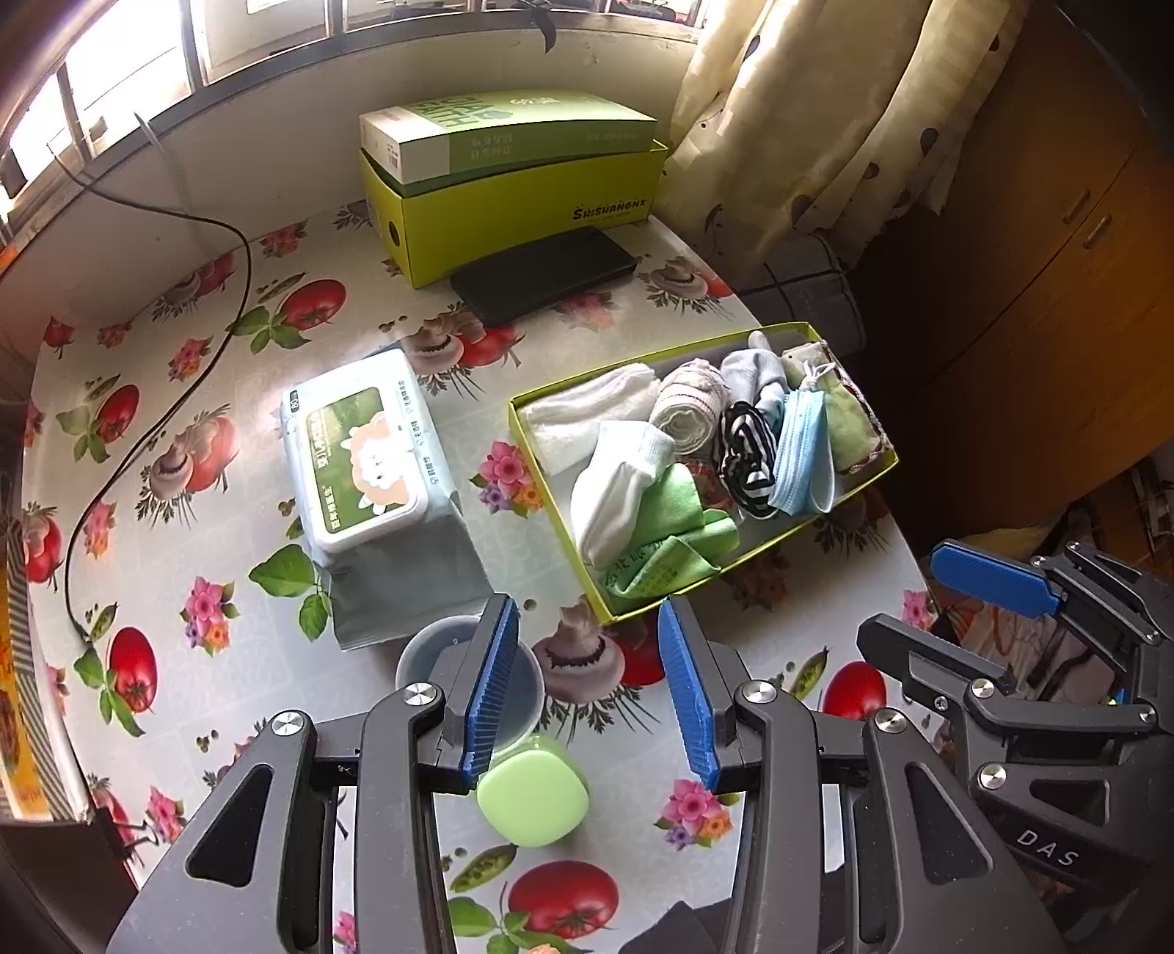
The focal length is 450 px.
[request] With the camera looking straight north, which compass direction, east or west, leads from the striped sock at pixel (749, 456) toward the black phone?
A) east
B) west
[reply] B)
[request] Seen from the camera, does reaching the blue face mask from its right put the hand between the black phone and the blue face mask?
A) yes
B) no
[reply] B)
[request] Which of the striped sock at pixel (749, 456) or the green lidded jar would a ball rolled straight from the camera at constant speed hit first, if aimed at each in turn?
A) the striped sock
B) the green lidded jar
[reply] B)
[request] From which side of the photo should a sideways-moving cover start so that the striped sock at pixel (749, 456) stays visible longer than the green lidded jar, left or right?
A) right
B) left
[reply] B)
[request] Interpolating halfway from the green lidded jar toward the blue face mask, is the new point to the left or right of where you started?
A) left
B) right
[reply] B)
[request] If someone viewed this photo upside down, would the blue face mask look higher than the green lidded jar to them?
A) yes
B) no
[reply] B)
